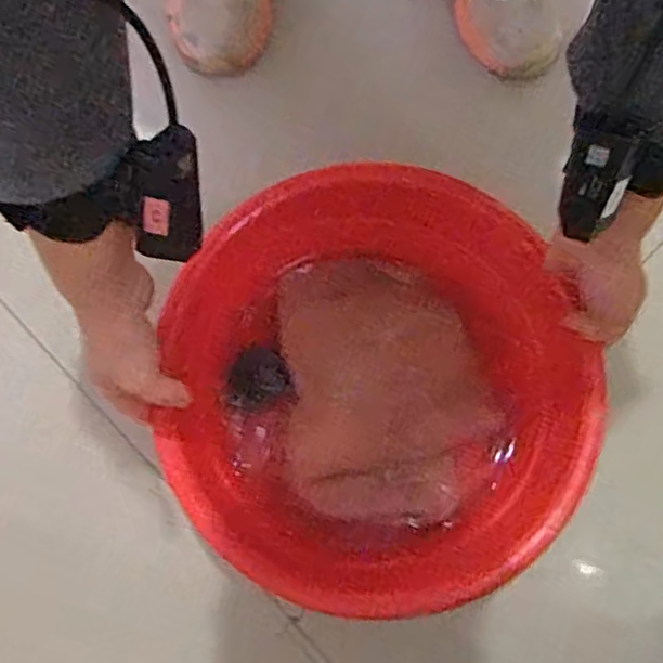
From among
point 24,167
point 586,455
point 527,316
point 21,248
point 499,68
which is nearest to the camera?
point 24,167

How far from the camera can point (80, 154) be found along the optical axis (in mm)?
334

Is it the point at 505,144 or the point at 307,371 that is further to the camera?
the point at 505,144

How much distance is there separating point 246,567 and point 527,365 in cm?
28.6

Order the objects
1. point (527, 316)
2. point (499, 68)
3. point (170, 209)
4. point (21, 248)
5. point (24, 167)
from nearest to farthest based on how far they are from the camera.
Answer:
point (24, 167), point (170, 209), point (527, 316), point (499, 68), point (21, 248)

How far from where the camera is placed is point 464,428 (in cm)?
62.9

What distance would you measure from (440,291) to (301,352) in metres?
0.139

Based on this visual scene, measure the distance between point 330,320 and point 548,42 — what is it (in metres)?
0.361

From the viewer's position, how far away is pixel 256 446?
63.1 cm

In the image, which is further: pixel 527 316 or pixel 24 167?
pixel 527 316

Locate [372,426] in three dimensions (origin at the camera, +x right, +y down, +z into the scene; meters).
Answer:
(0.037, 0.087, 0.643)

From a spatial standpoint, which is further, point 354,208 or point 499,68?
point 499,68

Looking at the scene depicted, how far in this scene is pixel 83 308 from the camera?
1.399 feet

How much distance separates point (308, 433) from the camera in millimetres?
642

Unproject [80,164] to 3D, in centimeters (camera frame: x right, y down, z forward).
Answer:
(-12.0, -8.0, 33.7)

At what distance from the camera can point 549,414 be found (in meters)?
0.584

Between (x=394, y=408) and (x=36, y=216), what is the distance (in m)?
0.377

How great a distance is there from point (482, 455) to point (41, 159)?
43.8 centimetres

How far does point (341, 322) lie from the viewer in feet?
2.145

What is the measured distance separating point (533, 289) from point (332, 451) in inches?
8.93

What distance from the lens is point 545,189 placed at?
0.751 meters

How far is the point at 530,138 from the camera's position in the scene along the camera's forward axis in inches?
29.72

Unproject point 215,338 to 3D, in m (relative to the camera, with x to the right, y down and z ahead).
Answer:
(-0.103, 0.006, 0.624)
